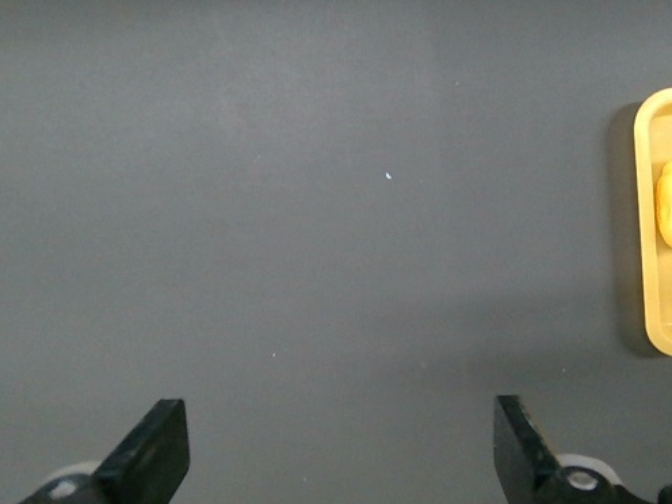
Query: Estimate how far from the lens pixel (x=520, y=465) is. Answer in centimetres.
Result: That's 12.1 cm.
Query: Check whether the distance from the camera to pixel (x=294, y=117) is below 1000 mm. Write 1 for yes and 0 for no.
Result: 1
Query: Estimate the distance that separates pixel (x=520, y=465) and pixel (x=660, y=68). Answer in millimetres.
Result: Close to 515 mm.
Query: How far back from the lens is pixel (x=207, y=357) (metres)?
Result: Close to 0.579 m.
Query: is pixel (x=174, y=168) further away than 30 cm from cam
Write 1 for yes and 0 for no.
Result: 1
